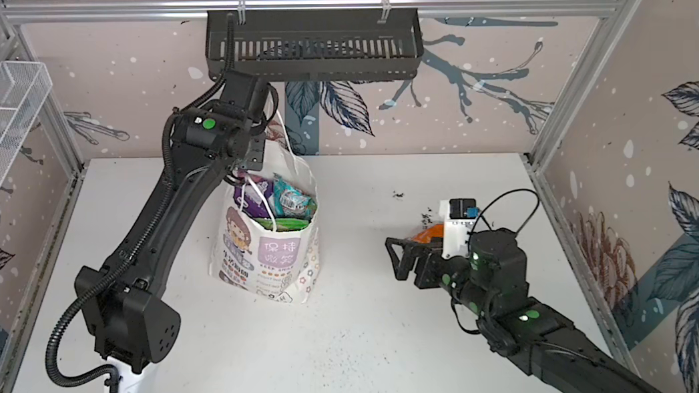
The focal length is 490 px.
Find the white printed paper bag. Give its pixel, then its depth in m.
(280, 266), 0.845 m
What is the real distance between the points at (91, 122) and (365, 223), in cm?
69.9
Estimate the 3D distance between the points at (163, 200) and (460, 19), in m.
0.77
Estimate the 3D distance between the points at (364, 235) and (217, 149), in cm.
56.3
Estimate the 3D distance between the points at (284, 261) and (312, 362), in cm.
21.5
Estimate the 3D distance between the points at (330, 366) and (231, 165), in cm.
46.4
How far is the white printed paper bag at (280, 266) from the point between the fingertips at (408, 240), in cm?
22.6
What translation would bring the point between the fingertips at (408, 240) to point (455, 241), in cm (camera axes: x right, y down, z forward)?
4.4, -0.6, -10.2
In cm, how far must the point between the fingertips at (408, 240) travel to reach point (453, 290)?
14.6
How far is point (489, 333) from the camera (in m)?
0.62
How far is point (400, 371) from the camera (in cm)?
88.7
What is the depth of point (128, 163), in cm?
122.9
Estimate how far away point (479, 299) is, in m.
0.66
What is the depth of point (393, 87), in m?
1.12
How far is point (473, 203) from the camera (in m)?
0.72
